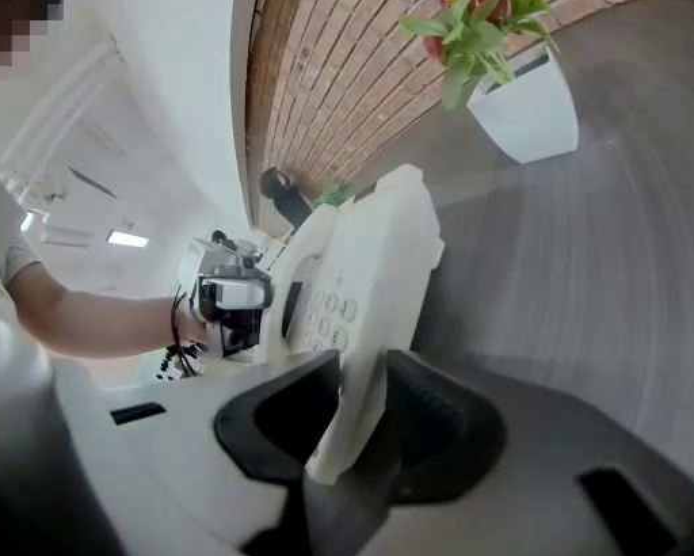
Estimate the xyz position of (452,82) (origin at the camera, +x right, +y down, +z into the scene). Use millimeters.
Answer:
(66, -123, 84)

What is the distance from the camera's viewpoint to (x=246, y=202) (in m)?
2.383

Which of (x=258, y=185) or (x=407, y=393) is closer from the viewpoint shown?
(x=407, y=393)

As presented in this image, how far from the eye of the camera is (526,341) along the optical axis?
0.247 ft

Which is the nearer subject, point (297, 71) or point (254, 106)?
point (297, 71)

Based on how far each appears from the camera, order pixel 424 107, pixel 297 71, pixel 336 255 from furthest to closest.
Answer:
pixel 297 71 > pixel 424 107 > pixel 336 255

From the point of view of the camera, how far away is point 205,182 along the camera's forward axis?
8.131 feet

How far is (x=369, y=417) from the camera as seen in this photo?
11.8cm

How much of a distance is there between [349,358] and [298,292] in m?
0.095

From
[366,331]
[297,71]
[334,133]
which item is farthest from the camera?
[334,133]

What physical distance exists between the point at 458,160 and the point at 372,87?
0.537 m

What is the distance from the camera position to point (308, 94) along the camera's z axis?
23.94 inches

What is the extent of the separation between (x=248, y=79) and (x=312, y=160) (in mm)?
536

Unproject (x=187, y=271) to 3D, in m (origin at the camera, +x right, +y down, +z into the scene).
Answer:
(-0.212, -0.002, 0.238)

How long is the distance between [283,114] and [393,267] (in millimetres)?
1071

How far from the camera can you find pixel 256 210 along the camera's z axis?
2914 millimetres

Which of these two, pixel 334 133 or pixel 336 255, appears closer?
pixel 336 255

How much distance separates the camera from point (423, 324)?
135 millimetres

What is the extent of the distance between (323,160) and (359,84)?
1.701 ft

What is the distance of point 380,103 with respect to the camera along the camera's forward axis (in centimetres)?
52.0

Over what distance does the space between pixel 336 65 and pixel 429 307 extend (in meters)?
0.767

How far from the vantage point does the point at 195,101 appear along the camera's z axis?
2.447 ft

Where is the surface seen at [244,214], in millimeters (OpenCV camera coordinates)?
(-1653, -968, 2992)
